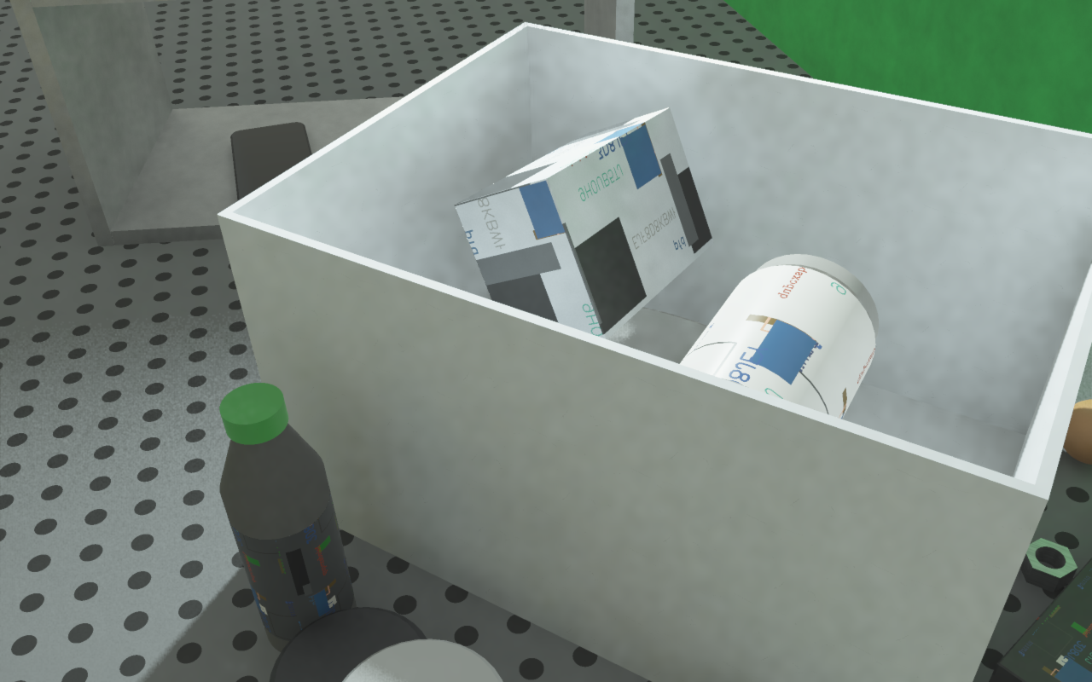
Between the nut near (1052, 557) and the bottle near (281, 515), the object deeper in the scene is the nut.
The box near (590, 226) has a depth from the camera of 55.2 cm.
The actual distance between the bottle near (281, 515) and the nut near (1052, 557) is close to 44.5 cm.
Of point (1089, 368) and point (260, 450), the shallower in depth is point (260, 450).
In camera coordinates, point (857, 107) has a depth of 61.4 cm.
